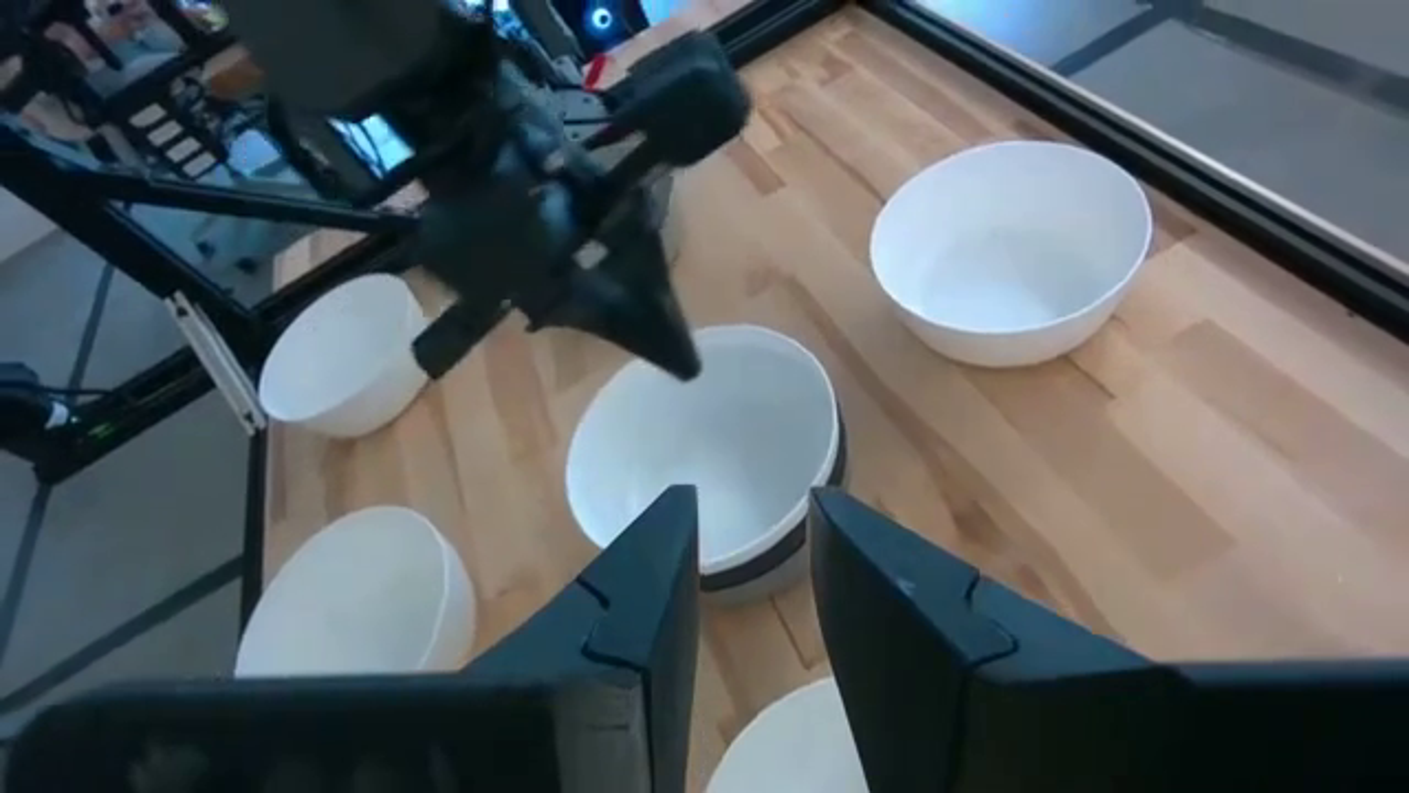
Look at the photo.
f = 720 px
the white bowl @ (1009, 234) width estimate	6.3 in
sensor-to-white bowl @ (1009, 234) distance	19.6 in
